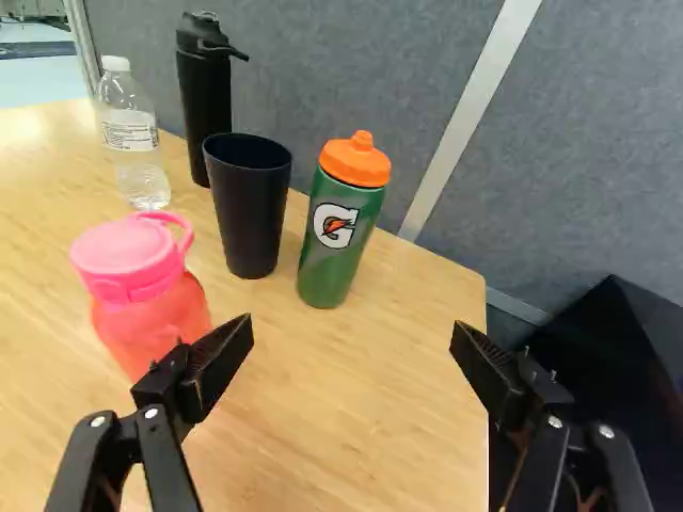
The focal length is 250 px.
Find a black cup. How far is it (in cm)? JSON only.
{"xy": [257, 202], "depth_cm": 27.8}
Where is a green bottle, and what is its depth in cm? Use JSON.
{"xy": [352, 173], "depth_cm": 23.3}
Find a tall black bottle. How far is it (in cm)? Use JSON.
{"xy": [211, 120], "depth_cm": 41.9}
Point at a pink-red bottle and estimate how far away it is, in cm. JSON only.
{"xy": [129, 260], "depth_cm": 14.0}
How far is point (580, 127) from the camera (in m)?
0.364
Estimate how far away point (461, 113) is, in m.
0.410
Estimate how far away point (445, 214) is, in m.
0.516
